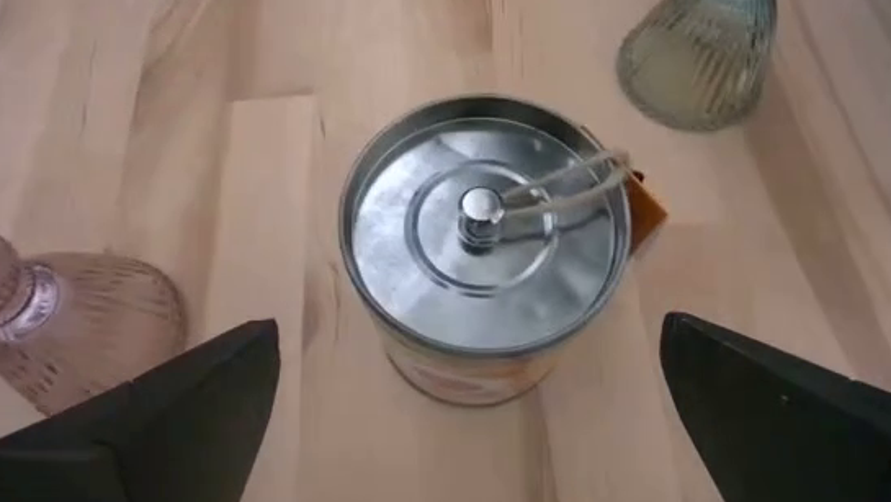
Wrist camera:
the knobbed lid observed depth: 13.5cm
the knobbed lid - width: 7.4cm
